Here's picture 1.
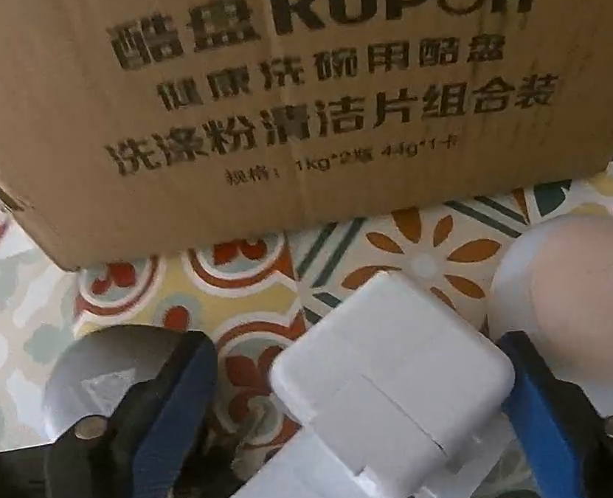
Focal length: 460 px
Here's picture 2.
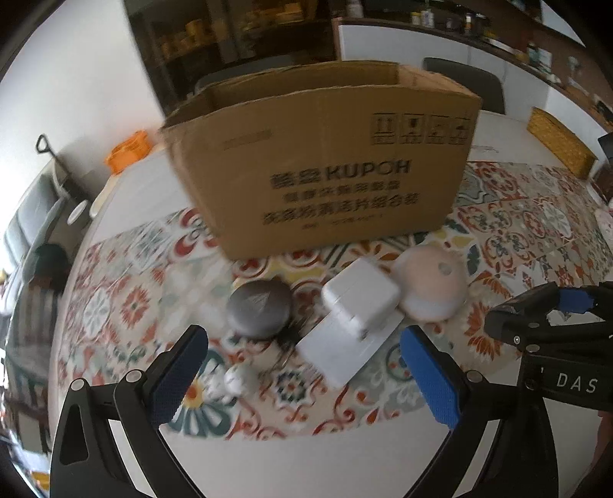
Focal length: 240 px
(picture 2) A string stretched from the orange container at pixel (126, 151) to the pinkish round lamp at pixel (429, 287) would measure 1.56 m.
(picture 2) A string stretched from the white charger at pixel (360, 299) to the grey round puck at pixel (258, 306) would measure 0.08 m.
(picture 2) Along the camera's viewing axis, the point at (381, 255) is 0.22 m out.
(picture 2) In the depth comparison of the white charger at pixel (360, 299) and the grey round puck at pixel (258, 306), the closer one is the white charger.
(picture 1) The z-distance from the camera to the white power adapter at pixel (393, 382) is 0.09 m.
